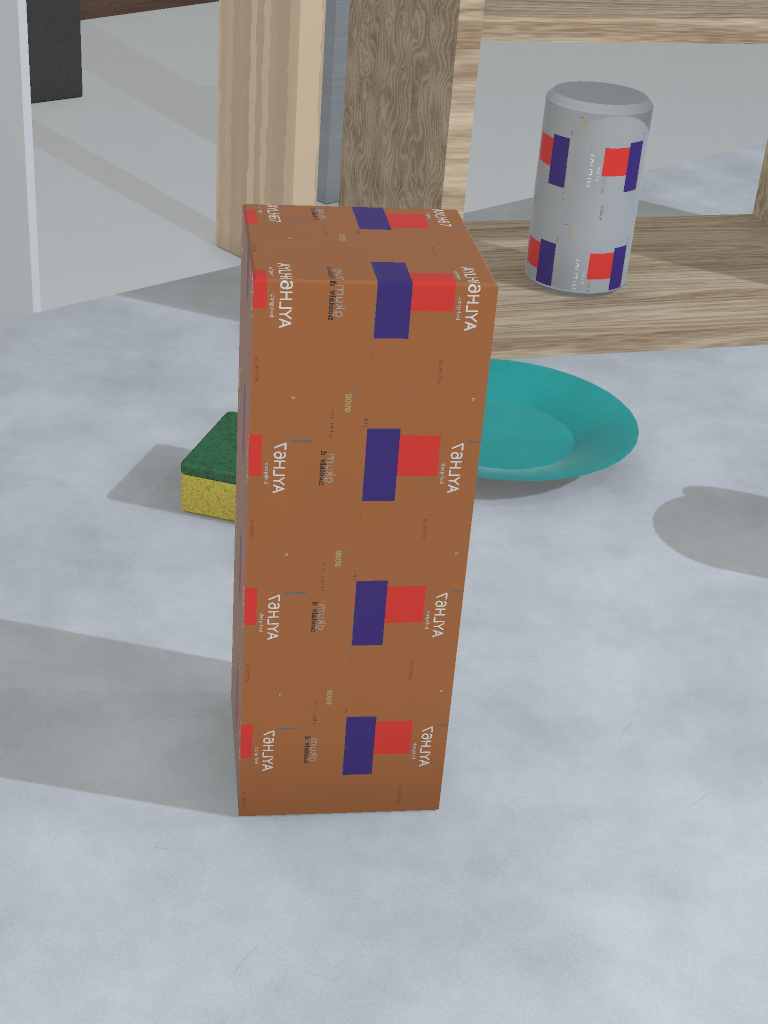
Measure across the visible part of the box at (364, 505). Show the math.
Physical size: about 20.6 cm
Opposite edges: (357, 811), (371, 207)
Apparent size = sqrt((371 - 357)^2 + (811 - 207)^2) = 604 px
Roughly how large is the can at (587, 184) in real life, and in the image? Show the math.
Physical size: about 13.3 cm
Opposite edges: (571, 295), (602, 82)
Apparent size = sqrt((602 - 571)^2 + (295 - 82)^2) = 215 px
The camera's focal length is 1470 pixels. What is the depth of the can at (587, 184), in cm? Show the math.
Depth = focal length * physical size / apparent size = 1470 * 13.3 / 215 = 90.9 cm
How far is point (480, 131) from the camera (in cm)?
383.3
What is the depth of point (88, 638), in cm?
59.5
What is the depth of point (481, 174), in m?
3.492
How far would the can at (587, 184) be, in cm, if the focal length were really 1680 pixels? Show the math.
Depth = focal length * physical size / apparent size = 1680 * 13.3 / 215 = 103.9 cm
